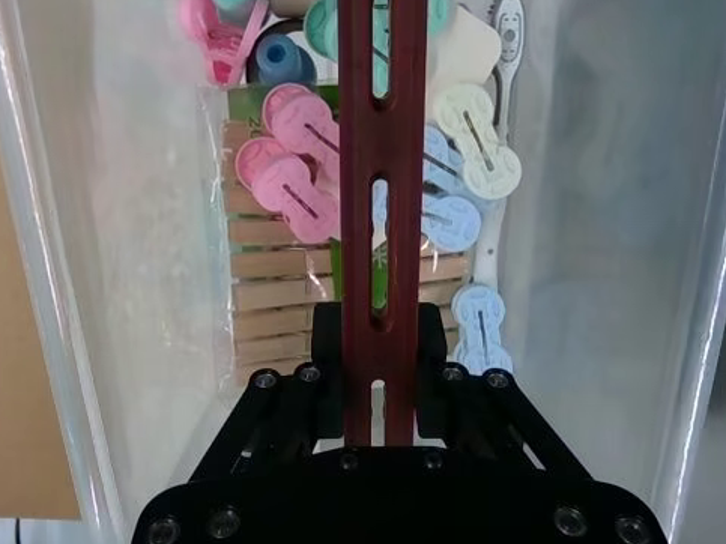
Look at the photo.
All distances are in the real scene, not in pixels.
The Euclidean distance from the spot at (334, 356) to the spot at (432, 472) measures 5 cm.
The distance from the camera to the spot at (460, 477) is 12 cm.
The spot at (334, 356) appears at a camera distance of 16 cm.
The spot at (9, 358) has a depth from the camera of 47 cm.
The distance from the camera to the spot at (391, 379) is 16 cm.
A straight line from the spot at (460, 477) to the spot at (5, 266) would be 45 cm long.
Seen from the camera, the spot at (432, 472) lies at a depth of 12 cm.
